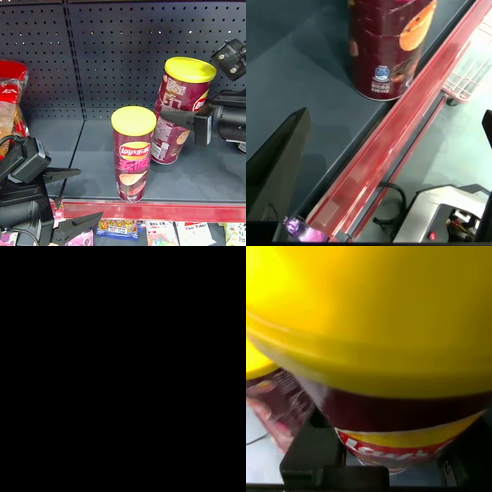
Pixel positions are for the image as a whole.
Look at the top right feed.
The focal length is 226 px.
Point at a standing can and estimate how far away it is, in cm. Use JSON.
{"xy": [384, 47], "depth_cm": 16.5}
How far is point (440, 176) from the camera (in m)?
1.16
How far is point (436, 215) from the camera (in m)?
0.89
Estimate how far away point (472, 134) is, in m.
1.29
